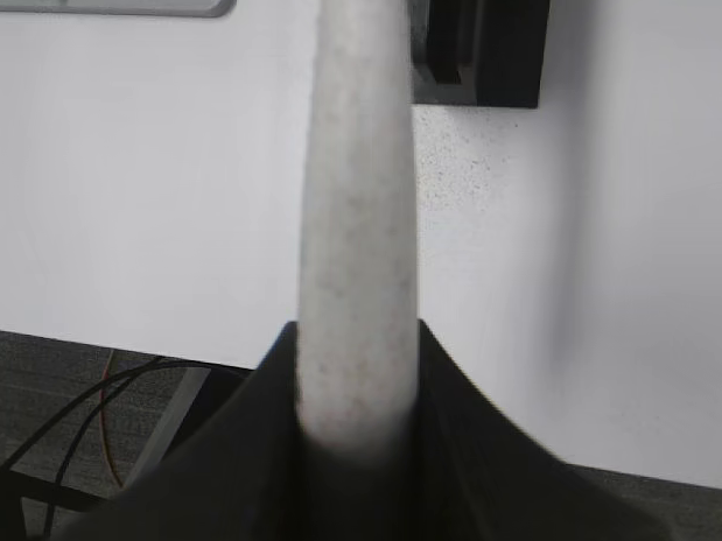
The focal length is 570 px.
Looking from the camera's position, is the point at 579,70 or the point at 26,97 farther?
the point at 26,97

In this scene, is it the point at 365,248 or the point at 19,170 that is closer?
the point at 365,248

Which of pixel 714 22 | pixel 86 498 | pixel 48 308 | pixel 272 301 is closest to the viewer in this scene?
pixel 714 22

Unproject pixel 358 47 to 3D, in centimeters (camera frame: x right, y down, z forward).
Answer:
(0.0, -3.2, 8.1)

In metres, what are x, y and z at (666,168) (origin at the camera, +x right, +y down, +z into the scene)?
(0.150, -0.050, 0.281)

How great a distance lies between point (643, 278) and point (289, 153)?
0.199 metres

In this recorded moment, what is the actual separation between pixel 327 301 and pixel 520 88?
240 mm

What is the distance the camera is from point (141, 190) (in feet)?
1.136

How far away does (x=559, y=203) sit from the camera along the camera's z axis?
0.968ft

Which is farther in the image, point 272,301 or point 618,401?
point 272,301

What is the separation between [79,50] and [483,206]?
0.840ft

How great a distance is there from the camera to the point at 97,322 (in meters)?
0.368

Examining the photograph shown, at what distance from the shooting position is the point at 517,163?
29.7 cm

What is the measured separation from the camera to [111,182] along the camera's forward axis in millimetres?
350

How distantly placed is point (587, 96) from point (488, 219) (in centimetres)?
7.8

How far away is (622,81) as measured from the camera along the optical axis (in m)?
0.279

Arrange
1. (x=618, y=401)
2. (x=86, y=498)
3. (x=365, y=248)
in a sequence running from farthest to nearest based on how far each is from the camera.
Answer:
1. (x=86, y=498)
2. (x=618, y=401)
3. (x=365, y=248)

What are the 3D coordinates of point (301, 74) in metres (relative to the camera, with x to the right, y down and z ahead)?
(-0.033, -0.109, 0.314)

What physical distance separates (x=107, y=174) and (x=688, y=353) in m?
0.340

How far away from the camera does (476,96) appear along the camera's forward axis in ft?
0.953

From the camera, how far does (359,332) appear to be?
8.4 centimetres

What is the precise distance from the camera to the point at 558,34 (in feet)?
0.927

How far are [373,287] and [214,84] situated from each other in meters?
0.280
